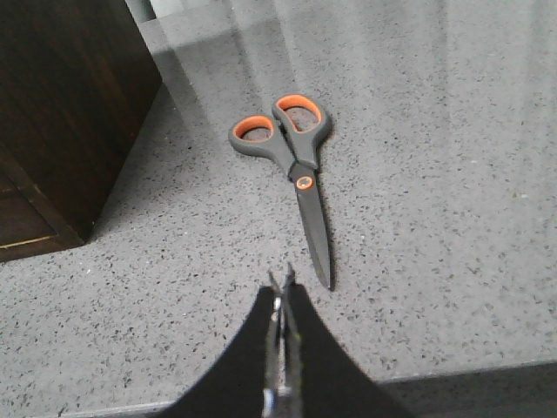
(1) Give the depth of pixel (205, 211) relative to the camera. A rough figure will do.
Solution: Looks like 29 cm.
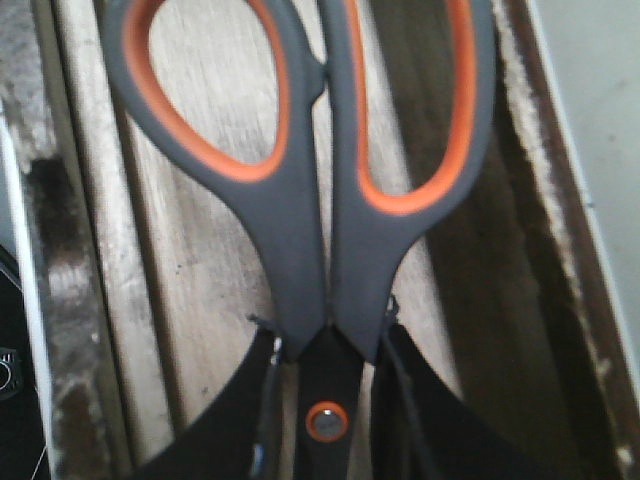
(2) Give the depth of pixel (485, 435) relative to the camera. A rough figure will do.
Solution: Looks like 7 cm.
